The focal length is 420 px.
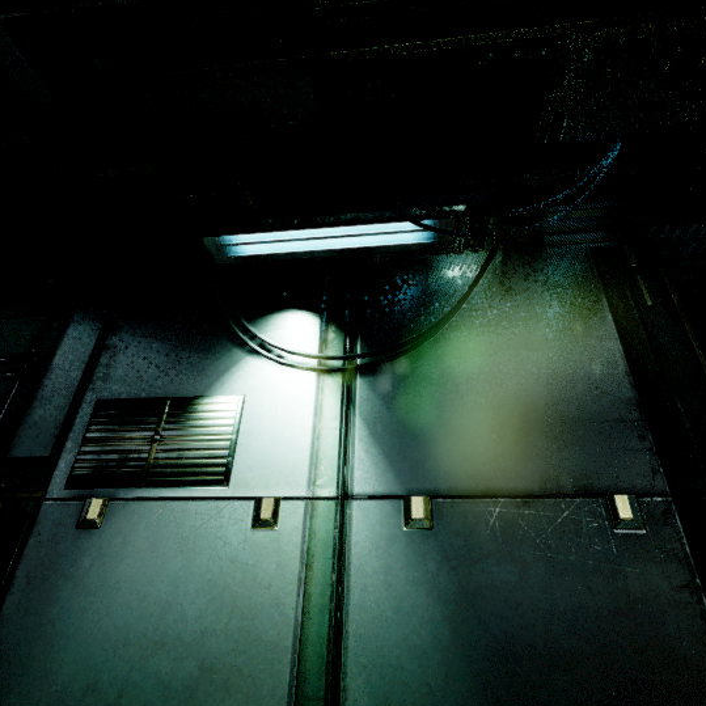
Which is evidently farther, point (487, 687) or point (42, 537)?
point (42, 537)

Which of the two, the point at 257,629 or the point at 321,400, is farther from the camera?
the point at 321,400

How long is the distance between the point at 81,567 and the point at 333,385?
164 centimetres

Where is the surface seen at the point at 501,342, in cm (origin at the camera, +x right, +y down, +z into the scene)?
(91, -6, 256)

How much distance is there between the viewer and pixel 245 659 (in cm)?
186

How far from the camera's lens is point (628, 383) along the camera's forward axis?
231 centimetres

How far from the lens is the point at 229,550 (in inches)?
83.9

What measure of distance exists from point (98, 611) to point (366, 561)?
1355mm

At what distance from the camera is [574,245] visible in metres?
2.87

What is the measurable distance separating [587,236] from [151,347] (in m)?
3.05

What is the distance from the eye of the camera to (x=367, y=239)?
2838 mm

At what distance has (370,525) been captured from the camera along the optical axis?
210 centimetres

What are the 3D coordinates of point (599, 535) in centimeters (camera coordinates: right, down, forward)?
(117, 87, 192)

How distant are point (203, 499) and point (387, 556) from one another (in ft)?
3.43

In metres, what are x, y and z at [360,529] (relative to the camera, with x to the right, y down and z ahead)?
(0.04, 0.90, 2.09)

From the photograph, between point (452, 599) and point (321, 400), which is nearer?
point (452, 599)

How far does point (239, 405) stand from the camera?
2.56 meters

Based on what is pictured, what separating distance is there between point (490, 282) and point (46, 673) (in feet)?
10.6

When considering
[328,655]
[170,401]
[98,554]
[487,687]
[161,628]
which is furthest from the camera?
[170,401]

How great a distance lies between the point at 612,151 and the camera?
2.09 m

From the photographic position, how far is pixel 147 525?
2.26 meters

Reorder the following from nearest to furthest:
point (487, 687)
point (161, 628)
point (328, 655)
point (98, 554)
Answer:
point (487, 687) → point (328, 655) → point (161, 628) → point (98, 554)

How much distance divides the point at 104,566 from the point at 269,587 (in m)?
0.91
